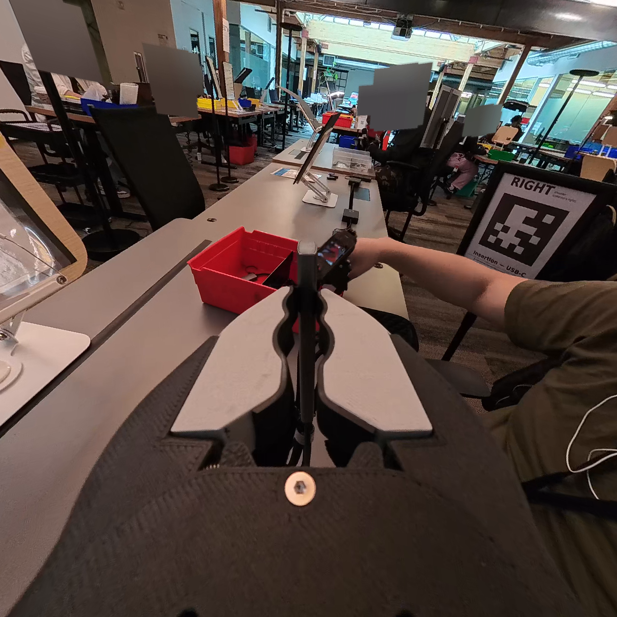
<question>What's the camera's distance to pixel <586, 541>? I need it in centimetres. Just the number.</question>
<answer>27.0</answer>
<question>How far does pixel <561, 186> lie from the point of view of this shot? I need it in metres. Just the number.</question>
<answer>0.600</answer>
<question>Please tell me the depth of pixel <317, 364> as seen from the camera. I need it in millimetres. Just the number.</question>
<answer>477</answer>
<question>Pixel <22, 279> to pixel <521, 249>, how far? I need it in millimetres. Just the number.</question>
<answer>1027</answer>
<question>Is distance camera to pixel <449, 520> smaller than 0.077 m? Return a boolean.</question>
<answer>True</answer>
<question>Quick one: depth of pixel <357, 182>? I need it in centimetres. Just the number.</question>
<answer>161.1</answer>
